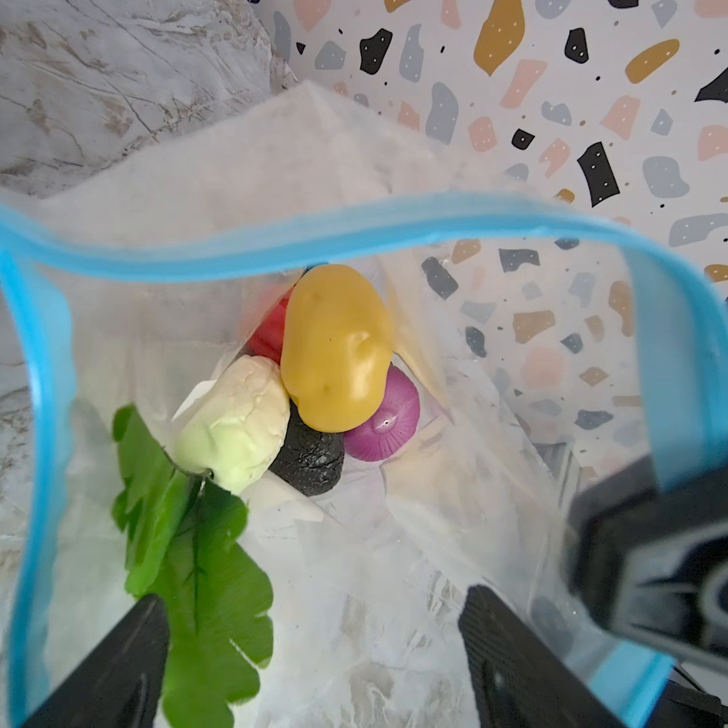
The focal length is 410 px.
If the arm slides the purple onion to the left in the image, does that move it toward or away from the pale white radish? Return JSON.
Answer:
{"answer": "toward"}
Is a small leftward camera yaw a good way to centre the pale white radish? Return JSON.
Answer:
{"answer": "yes"}
